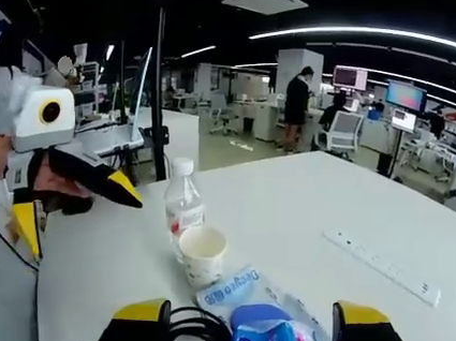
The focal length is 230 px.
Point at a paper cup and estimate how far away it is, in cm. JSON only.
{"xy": [201, 243], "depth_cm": 32.4}
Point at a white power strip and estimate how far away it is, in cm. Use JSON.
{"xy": [427, 293], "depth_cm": 31.2}
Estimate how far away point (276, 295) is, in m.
0.31
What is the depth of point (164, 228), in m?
0.46
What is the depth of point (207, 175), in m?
0.73
